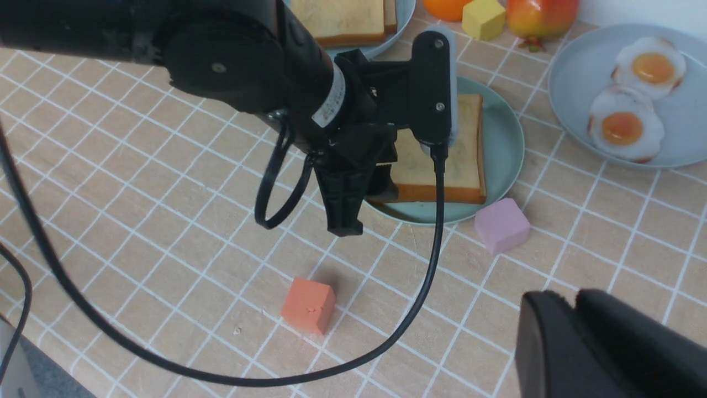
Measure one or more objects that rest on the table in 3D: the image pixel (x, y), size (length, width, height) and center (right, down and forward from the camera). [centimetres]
orange cube: [309, 305]; [3.9, 3.8, 3.5]; [-3.8, 9.9, 44.7] cm
pink cube: [501, 226]; [3.9, 3.7, 3.5]; [13.6, 2.9, 46.1] cm

